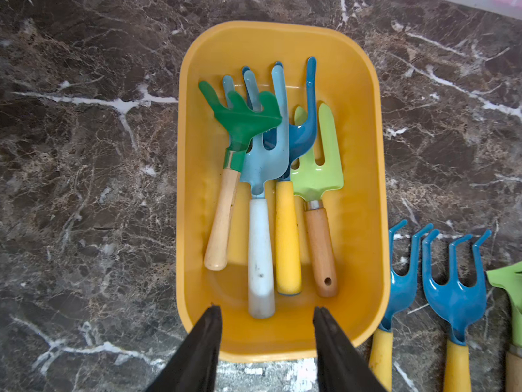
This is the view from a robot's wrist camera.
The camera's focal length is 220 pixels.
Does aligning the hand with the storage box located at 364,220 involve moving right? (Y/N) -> Y.
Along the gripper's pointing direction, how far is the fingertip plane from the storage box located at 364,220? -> 4.1 inches from the fingertips.
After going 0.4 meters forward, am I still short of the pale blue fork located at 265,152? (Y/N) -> N.
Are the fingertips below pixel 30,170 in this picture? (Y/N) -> Y.
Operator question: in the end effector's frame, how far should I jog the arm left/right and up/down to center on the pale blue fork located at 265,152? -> Shift 0.1 inches left and 1.0 inches up.
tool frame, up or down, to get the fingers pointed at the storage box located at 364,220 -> Go down.
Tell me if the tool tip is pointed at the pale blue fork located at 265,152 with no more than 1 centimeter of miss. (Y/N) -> N.
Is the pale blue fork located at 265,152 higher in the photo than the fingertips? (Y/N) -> Y.
